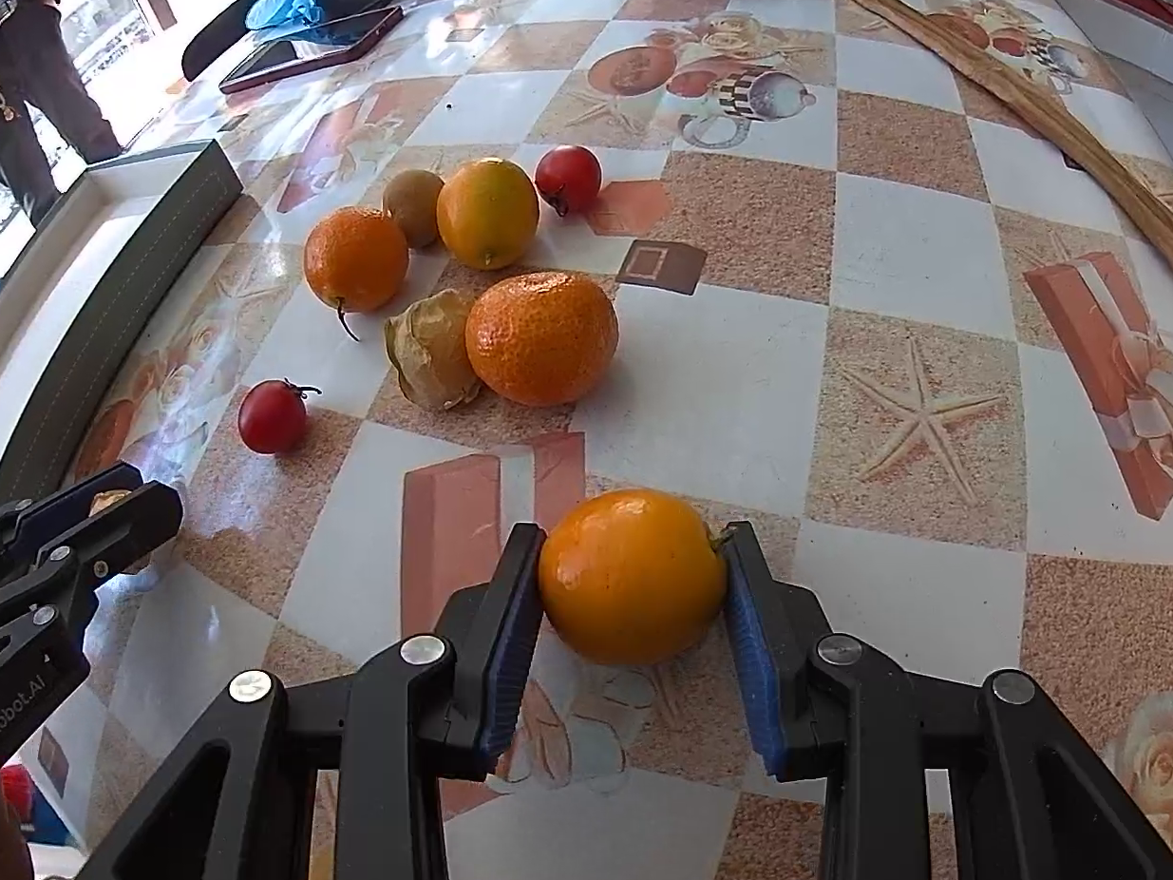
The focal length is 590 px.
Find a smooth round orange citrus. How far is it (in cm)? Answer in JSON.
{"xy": [632, 576], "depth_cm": 9.7}
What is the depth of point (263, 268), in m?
0.208
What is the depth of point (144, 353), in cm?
19.6
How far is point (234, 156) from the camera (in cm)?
27.5
